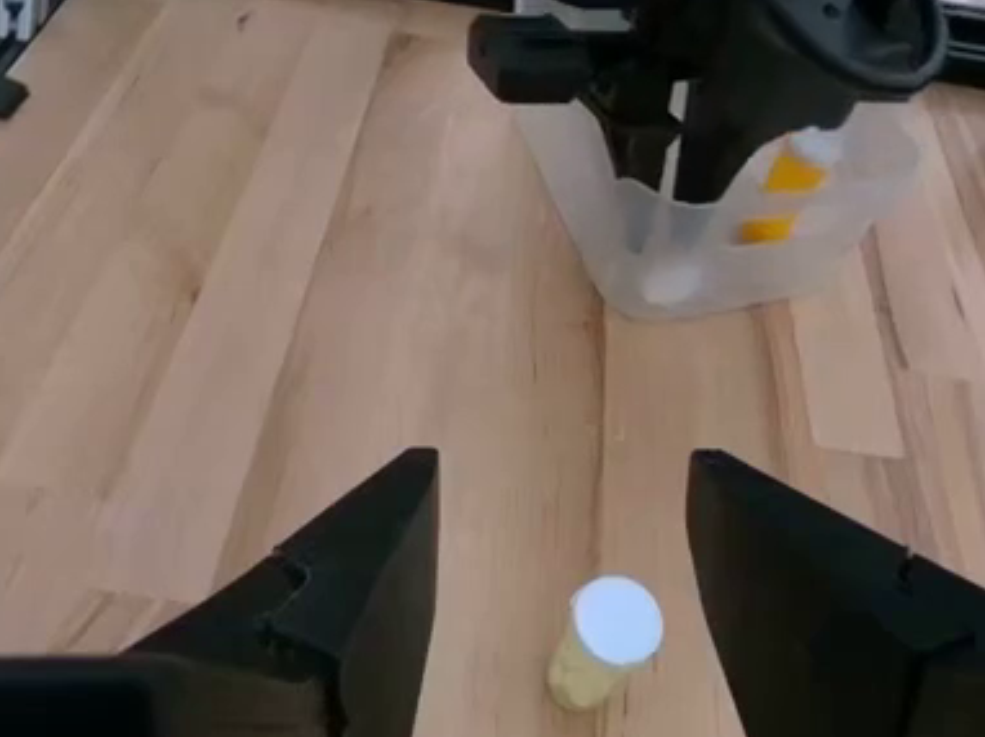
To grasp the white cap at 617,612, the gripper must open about 25 millimetres.
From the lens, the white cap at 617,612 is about 242 millimetres away.
